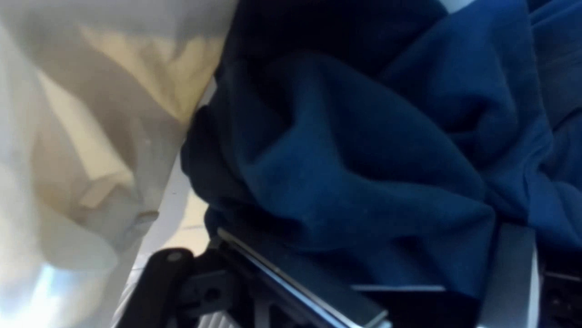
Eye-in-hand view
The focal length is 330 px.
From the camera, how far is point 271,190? 10.8 cm
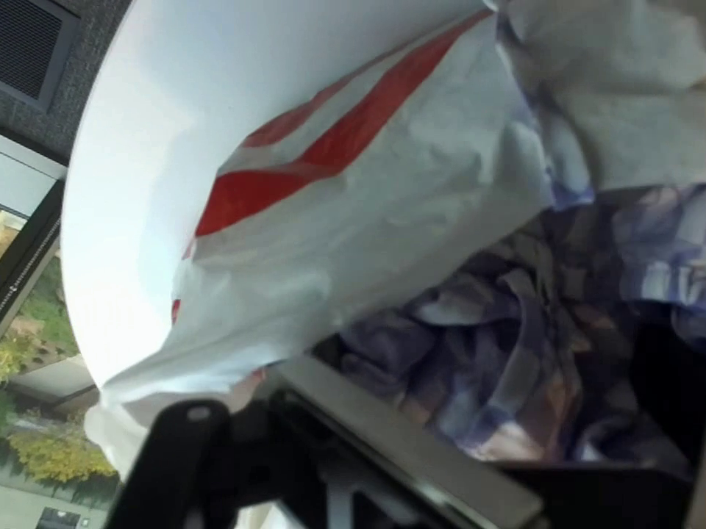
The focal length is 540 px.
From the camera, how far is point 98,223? 29.4 cm
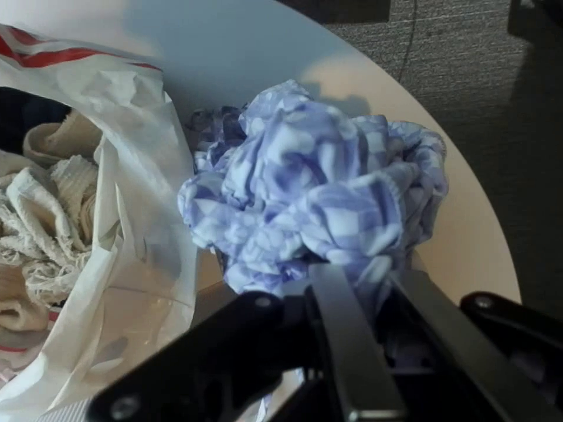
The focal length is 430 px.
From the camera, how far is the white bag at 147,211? 31.1 cm
